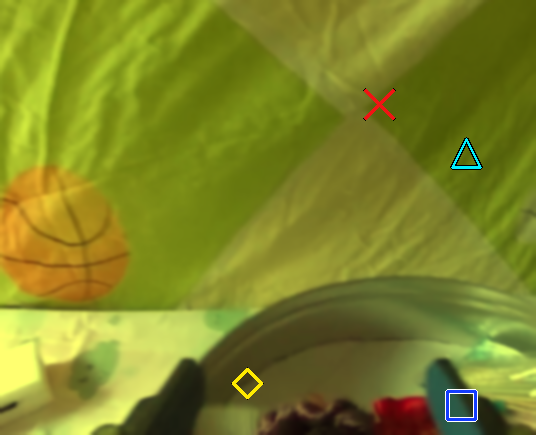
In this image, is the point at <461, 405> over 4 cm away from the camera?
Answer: Yep.
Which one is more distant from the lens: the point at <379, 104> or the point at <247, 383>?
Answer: point at <379, 104>
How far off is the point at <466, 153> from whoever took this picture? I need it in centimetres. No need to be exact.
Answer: 26
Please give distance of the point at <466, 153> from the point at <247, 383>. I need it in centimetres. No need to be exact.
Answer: 26
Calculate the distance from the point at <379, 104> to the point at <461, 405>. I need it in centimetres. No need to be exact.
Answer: 22
